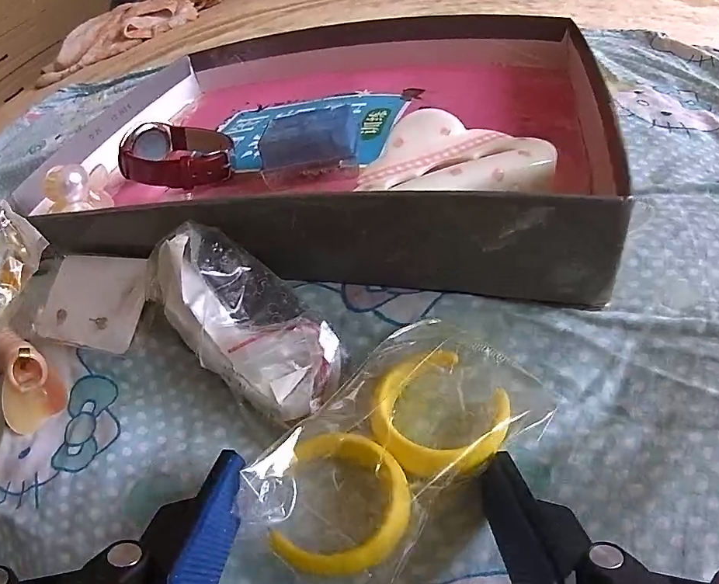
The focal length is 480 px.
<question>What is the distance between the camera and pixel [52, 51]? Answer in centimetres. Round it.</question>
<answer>~185cm.</answer>
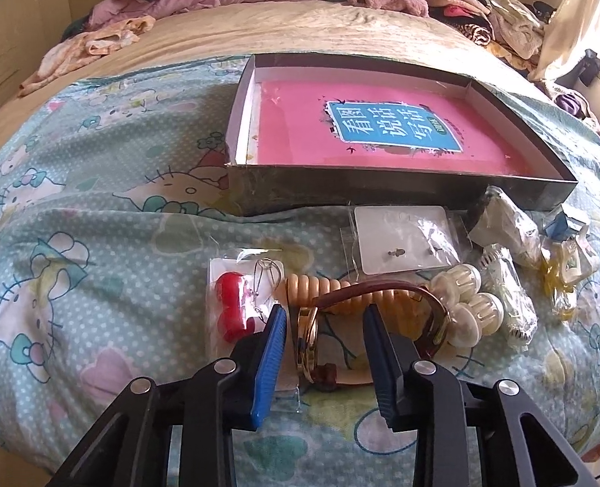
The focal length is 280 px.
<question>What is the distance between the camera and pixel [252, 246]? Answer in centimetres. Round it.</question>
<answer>~16cm.</answer>
